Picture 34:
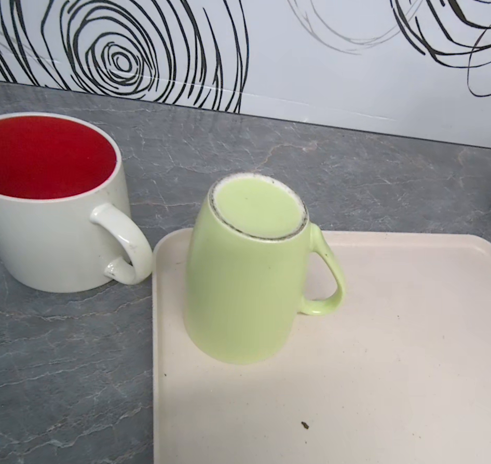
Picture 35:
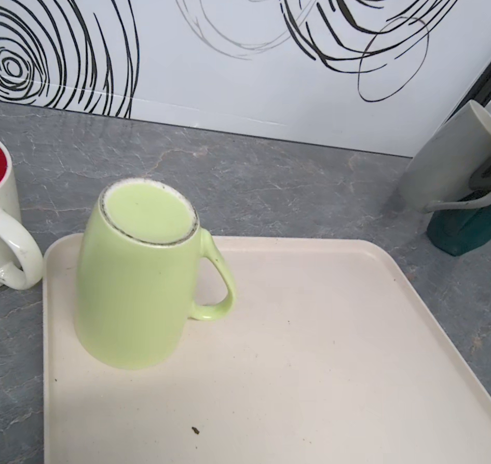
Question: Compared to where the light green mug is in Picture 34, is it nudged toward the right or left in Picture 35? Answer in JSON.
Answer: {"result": "left"}

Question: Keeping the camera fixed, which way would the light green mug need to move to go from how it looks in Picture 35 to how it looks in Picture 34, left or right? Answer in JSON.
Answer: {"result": "right"}

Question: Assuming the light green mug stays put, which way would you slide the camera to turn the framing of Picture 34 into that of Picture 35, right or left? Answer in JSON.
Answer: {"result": "right"}

